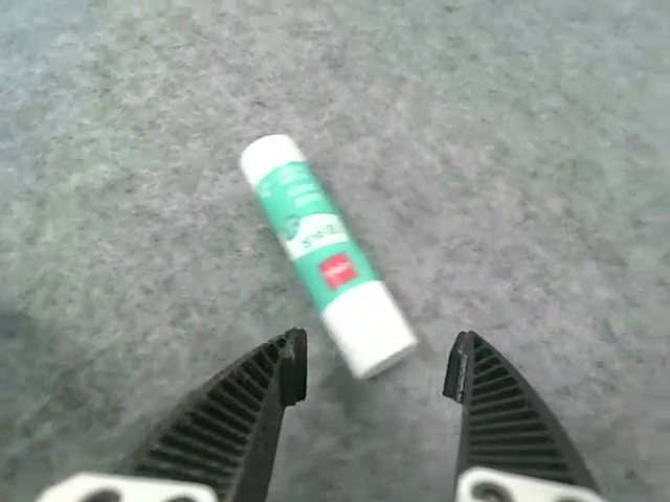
**Question:** Not the pixel distance, the real one: how far is the point at (635, 215) from the point at (60, 93)?
**Answer:** 0.219 m

**Question:** Of the two, the point at (60, 93) and the point at (31, 305), which is closest to the camera?
**Answer:** The point at (31, 305)

**Question:** Estimate how far from the lens the point at (635, 215) is.
**Answer:** 0.171 m

**Question:** Which is the more faraway one, the point at (204, 156) or the point at (18, 367)?
**Answer:** The point at (204, 156)

**Question:** How far is the point at (601, 104) from where the picture was taken?
**Answer:** 0.194 m

**Question:** How far are the point at (204, 156) and the point at (18, 367) from each other?
**Answer:** 0.088 m

**Question:** Estimate the camera's range to the point at (327, 296).
**Answer:** 0.134 m

